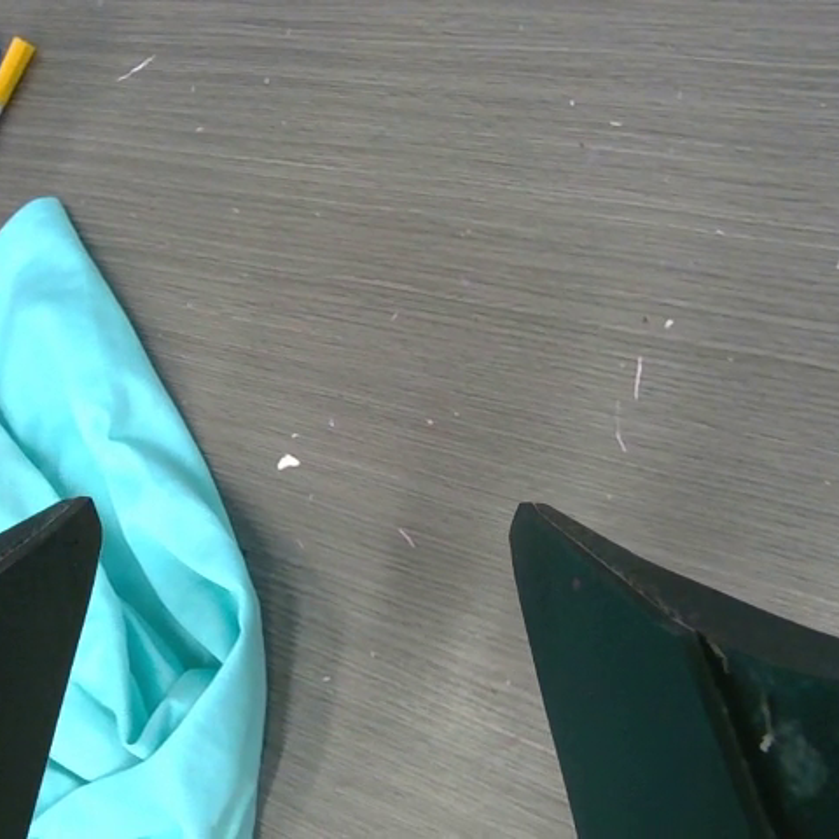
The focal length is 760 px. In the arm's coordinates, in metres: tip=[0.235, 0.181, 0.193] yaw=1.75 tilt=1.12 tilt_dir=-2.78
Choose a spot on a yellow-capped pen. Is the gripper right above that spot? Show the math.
Yellow-capped pen: pixel (16, 60)
Spot straight below the gripper: (461, 559)
Error right in the picture ≈ -0.238 m
Error up in the picture ≈ 0.286 m
Picture right, in the arm's axes = (cos(yaw), sin(yaw)) = (cos(1.75), sin(1.75)) = (-0.178, 0.984)
Picture up, in the arm's axes = (-sin(yaw), cos(yaw)) = (-0.984, -0.178)
Move = error right × picture right + error up × picture up = -0.238 × (-0.178, 0.984) + 0.286 × (-0.984, -0.178) = (-0.239, -0.285) m
Goal = tip + move = (0.235, 0.181) + (-0.239, -0.285) = (-0.004, -0.104) m
Distance to move = √((-0.239)² + (-0.285)²) = 0.372 m
Lined up (within 0.02 m)? 0.372 ≥ 0.02, so no
